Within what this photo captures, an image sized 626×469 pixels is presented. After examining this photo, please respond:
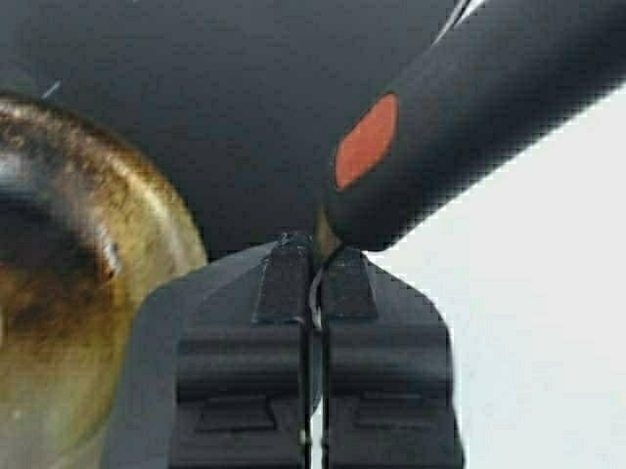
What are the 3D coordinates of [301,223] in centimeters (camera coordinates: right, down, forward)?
(-2.0, 0.1, 32.3)

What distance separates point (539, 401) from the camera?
1.011 ft

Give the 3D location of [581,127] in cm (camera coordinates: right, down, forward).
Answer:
(15.1, -5.9, 39.0)

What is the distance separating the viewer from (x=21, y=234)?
300mm

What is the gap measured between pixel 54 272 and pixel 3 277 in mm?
22

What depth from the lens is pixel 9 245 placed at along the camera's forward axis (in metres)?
0.297

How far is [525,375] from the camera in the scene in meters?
0.313

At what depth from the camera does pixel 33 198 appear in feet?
0.996

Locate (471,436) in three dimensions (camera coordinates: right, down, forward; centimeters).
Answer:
(6.3, 10.3, 29.6)

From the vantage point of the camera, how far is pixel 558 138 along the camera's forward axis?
15.12 inches

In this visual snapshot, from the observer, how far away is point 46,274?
11.68 inches

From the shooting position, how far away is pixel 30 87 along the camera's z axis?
1.138 ft

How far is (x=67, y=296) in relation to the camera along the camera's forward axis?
0.296 meters
